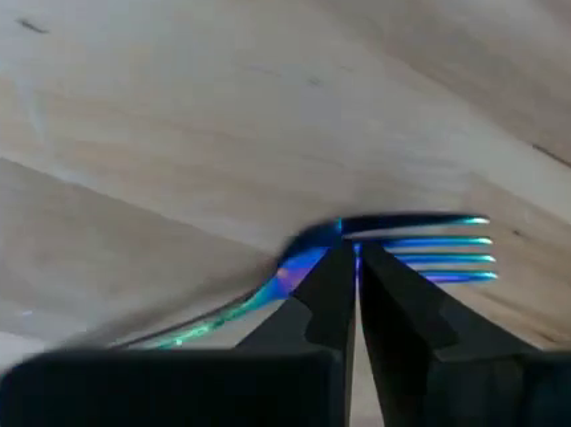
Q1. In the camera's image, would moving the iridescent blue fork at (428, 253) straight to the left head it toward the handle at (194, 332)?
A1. Yes

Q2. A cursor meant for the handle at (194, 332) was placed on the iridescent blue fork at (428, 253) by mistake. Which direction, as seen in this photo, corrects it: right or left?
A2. Left

